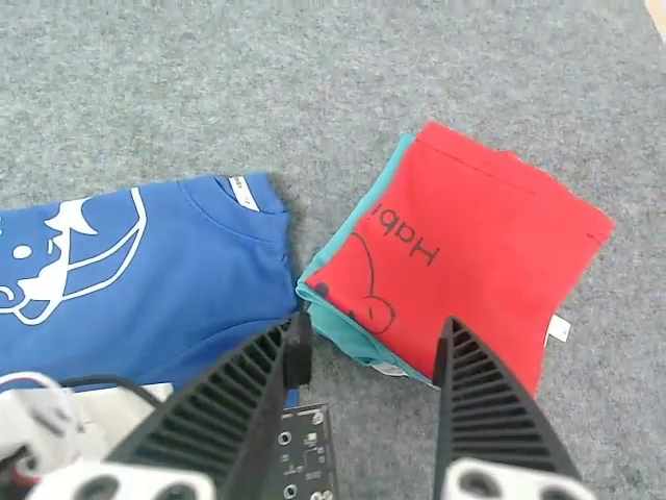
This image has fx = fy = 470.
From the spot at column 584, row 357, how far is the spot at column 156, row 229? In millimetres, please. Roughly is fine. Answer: 328 mm
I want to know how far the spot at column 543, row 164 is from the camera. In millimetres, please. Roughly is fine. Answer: 411 mm
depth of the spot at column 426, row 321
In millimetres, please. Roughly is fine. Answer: 287 mm
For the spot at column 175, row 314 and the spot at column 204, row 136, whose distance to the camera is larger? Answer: the spot at column 204, row 136
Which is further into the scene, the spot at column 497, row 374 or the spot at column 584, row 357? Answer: the spot at column 584, row 357
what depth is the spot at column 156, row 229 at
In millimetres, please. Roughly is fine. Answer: 328 mm
